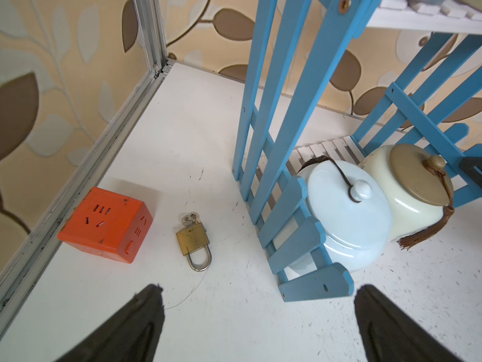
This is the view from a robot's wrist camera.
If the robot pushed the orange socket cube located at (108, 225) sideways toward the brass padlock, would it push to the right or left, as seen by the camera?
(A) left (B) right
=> (B) right
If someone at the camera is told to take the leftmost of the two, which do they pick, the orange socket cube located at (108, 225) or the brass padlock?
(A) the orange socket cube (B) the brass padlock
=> (A) the orange socket cube
